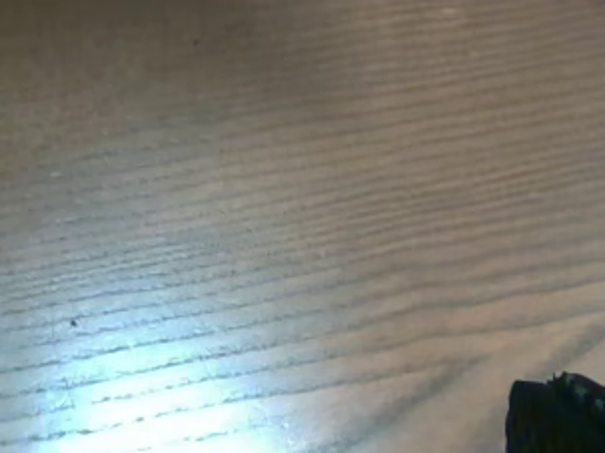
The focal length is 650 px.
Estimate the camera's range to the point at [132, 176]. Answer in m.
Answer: Its depth is about 0.196m.
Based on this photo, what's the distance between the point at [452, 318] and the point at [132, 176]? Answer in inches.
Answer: It's about 5.1in.
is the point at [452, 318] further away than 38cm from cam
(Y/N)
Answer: N.
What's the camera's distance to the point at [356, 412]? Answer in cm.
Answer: Roughly 23.9cm.
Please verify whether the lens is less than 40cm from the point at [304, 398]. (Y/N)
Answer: Y.
